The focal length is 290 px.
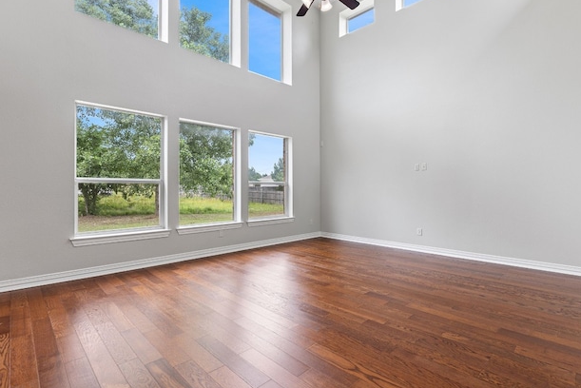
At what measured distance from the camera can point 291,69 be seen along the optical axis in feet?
18.7

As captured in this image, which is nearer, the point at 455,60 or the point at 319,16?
the point at 455,60

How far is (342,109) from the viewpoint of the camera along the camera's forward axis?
5838 millimetres

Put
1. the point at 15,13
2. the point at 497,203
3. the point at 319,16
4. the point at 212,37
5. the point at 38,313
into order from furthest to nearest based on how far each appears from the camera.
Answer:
the point at 319,16 > the point at 212,37 > the point at 497,203 > the point at 15,13 > the point at 38,313

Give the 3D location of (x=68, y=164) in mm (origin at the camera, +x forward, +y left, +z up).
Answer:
(3314, 2527, 342)

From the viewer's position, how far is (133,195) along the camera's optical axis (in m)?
3.89

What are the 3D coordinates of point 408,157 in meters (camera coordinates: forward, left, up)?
(4.91, -1.98, 0.62)

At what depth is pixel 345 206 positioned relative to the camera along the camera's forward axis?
5829 millimetres

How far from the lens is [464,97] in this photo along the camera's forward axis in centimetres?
428

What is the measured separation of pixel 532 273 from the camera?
11.7ft

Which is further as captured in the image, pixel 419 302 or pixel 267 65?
pixel 267 65

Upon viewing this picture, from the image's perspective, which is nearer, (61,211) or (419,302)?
(419,302)

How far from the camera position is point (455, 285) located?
314 centimetres

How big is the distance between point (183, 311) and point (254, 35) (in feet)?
15.9

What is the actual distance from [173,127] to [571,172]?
511 cm

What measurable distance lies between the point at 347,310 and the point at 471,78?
3815mm

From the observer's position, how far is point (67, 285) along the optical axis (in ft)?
10.3

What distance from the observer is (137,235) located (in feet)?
12.5

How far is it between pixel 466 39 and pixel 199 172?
14.6ft

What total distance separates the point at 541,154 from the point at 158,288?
480 centimetres

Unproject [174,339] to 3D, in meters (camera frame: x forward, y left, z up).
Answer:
(2.02, 0.80, -1.00)

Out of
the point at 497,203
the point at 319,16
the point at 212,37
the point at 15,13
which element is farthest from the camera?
the point at 319,16

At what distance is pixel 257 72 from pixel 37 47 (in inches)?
122
